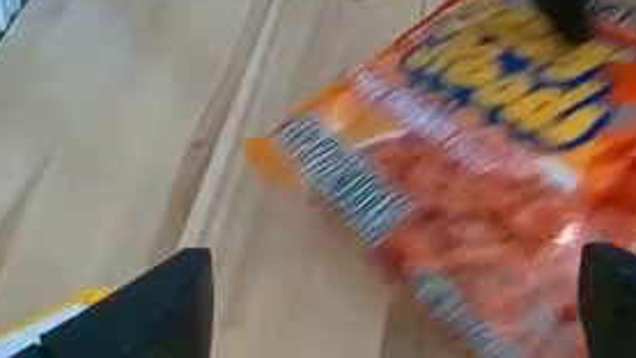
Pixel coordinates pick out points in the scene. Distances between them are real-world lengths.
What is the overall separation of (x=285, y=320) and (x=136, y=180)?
0.376 ft

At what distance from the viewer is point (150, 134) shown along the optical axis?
1.073 ft

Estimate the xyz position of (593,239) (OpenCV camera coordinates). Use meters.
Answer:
(0.056, 0.012, 0.151)

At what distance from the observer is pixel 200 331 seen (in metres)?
0.10

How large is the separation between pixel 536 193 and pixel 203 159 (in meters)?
0.16

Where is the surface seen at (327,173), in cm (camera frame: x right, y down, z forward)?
(0.3, -0.2, 20.5)

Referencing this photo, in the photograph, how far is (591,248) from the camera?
10.4 cm

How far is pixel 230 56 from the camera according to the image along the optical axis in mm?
336

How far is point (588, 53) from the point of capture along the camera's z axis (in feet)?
0.62

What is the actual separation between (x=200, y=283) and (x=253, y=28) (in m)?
0.26

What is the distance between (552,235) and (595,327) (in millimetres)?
56

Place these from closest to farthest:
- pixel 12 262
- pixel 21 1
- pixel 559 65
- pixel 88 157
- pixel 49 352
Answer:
pixel 49 352, pixel 559 65, pixel 12 262, pixel 88 157, pixel 21 1

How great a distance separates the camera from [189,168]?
0.30 m

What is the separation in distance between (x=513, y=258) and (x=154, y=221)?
6.51 inches

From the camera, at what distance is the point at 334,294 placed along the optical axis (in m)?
0.22

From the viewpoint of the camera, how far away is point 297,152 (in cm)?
21.8

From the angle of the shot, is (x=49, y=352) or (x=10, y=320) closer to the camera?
(x=49, y=352)

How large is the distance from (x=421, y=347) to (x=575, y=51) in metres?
0.09

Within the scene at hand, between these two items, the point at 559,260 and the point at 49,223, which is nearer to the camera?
the point at 559,260

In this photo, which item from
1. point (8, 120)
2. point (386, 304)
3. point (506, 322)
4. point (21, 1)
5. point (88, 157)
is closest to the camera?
point (506, 322)

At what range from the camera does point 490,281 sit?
15.7 centimetres

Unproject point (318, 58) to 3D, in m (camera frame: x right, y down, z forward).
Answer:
(0.000, -0.049, 0.302)

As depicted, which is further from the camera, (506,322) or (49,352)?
(506,322)
